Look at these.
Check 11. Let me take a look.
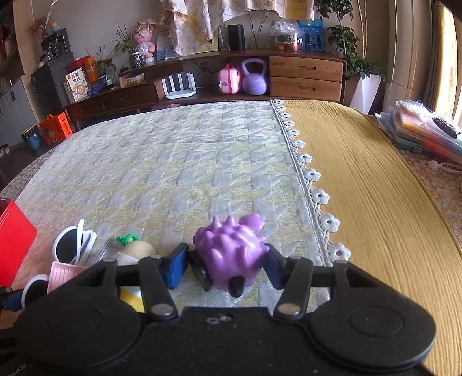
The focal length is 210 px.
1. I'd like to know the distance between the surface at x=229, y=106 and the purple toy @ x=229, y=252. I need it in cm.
36.2cm
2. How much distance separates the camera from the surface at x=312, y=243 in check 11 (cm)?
17.2cm
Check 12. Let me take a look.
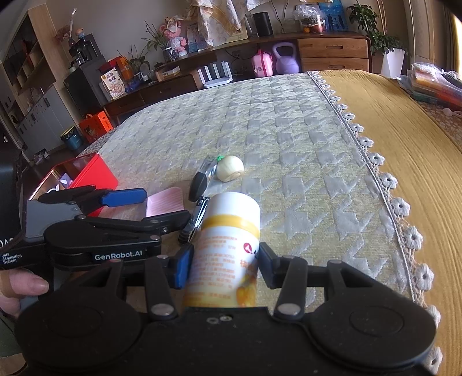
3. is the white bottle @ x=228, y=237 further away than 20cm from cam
nope
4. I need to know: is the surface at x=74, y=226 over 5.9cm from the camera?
yep
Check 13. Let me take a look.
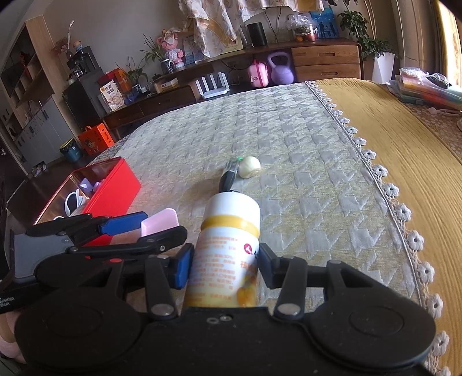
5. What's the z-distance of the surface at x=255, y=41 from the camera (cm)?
140.2cm
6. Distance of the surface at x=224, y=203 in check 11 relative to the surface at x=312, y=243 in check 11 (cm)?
9.4cm
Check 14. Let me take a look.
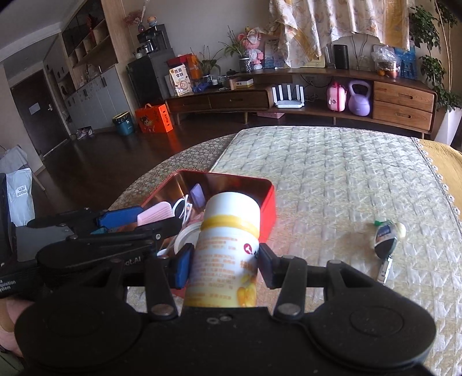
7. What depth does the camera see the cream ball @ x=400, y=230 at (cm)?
22.3cm
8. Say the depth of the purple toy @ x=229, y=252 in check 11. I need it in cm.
11.5cm
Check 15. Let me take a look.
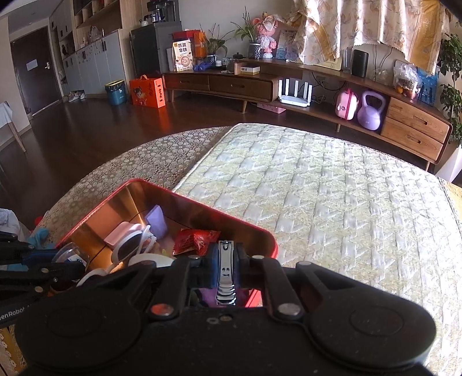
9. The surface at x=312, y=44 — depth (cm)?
120.8cm
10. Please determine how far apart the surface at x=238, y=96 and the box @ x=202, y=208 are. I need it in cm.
164.4cm
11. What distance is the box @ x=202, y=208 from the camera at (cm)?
20.3cm
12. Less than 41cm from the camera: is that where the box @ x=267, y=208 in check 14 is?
yep
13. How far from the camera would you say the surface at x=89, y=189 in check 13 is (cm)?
37.1cm
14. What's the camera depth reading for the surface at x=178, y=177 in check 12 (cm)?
27.4cm
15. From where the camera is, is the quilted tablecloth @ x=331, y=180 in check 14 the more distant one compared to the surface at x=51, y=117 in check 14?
nope
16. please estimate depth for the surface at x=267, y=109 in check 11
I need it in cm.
38.2cm
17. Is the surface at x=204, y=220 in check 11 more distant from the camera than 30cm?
nope
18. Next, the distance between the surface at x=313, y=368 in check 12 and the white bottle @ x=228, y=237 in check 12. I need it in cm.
9.1cm
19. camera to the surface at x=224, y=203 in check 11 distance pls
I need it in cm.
21.7cm
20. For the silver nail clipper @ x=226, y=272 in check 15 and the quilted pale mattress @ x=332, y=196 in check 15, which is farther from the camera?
the quilted pale mattress
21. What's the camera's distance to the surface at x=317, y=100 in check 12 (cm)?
32.2cm
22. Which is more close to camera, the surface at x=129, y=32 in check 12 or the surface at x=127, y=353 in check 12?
the surface at x=127, y=353 in check 12
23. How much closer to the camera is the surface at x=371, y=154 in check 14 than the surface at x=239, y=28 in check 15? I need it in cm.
98.3cm
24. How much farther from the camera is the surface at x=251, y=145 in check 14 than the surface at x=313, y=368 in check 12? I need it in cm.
47.8cm
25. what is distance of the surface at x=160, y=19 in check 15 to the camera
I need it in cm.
157.3cm
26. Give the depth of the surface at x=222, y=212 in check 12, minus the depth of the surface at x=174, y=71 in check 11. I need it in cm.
-132.5cm
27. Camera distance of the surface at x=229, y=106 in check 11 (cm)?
40.8cm
